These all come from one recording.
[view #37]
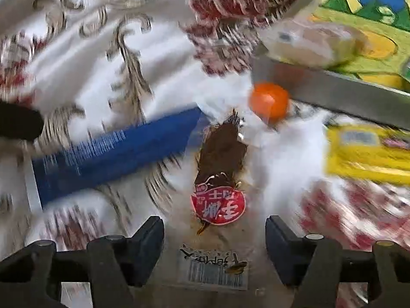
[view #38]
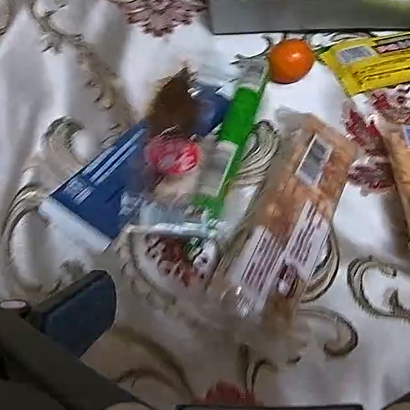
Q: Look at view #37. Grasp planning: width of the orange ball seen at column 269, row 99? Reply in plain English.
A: 0.033 m
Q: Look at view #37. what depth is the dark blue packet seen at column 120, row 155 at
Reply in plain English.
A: Estimated at 0.211 m.
